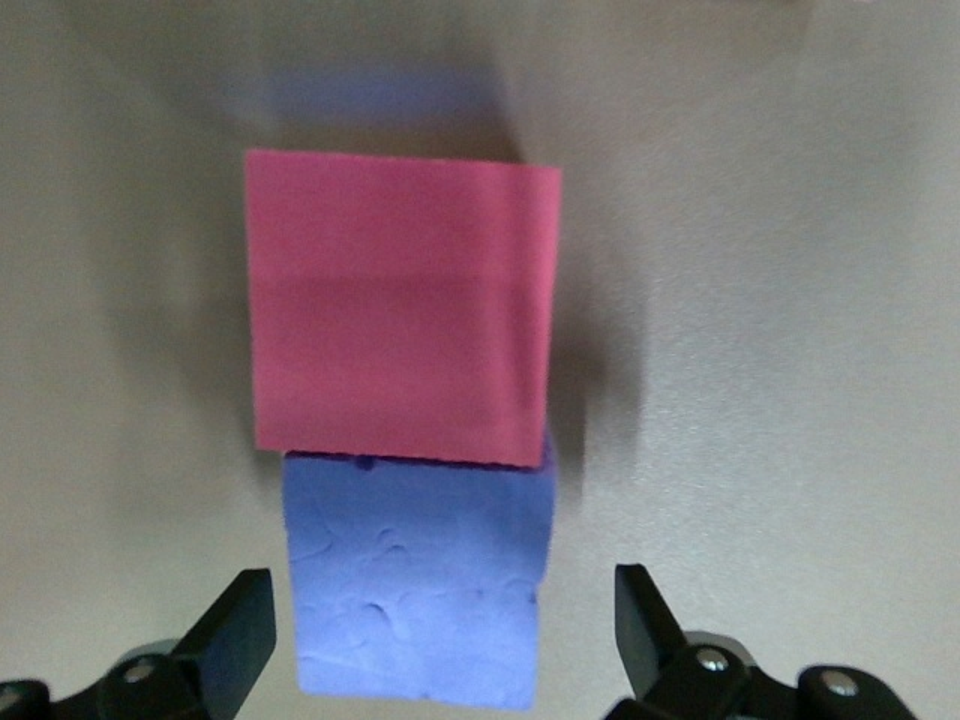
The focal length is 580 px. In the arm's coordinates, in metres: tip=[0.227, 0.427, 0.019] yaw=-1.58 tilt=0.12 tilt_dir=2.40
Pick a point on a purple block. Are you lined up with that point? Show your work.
Purple block: at (419, 593)
Going straight down, the gripper lands at: (445, 573)
Error right in the picture ≈ -0.001 m
Error up in the picture ≈ 0.016 m (measured parallel to the ground, though from here the point appears below the landing spot)
Picture right, in the arm's axes = (cos(yaw), sin(yaw)) = (cos(-1.58), sin(-1.58)) = (-0.009, -1.000)
Picture up, in the arm's axes = (-sin(yaw), cos(yaw)) = (1.000, -0.009)
Move = error right × picture right + error up × picture up = -0.001 × (-0.009, -1.000) + 0.016 × (1.000, -0.009) = (0.016, 0.001) m
Target = tip + move = (0.227, 0.427) + (0.016, 0.001) = (0.243, 0.428) m
Length of the move = √(0.016² + 0.001²) = 0.016 m
Lined up (within 0.02 m)? 0.016 < 0.02, so yes
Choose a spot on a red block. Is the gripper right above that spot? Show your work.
Red block: at (401, 323)
Going straight down, the gripper lands at: (445, 573)
Error right in the picture ≈ -0.002 m
Error up in the picture ≈ 0.077 m
Picture right, in the arm's axes = (cos(yaw), sin(yaw)) = (cos(-1.58), sin(-1.58)) = (-0.009, -1.000)
Picture up, in the arm's axes = (-sin(yaw), cos(yaw)) = (1.000, -0.009)
Move = error right × picture right + error up × picture up = -0.002 × (-0.009, -1.000) + 0.077 × (1.000, -0.009) = (0.077, 0.001) m
Target = tip + move = (0.227, 0.427) + (0.077, 0.001) = (0.304, 0.428) m
Length of the move = √(0.077² + 0.001²) = 0.077 m
Lined up (within 0.02 m)? 0.077 ≥ 0.02, so no
